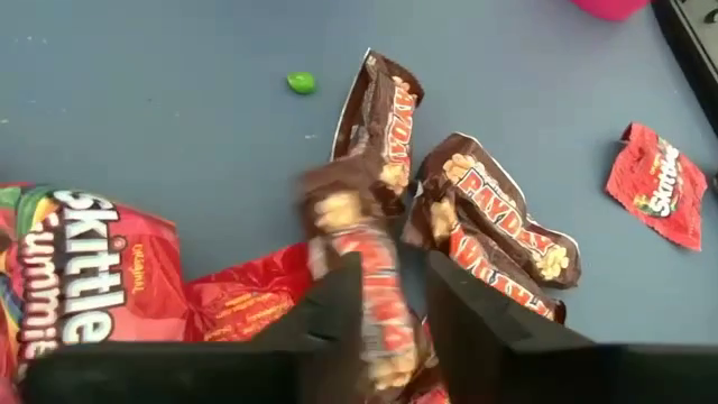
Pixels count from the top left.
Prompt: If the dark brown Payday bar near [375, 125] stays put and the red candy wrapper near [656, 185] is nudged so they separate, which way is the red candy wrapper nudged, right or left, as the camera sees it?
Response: Right

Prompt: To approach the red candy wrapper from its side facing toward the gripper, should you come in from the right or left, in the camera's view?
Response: Left

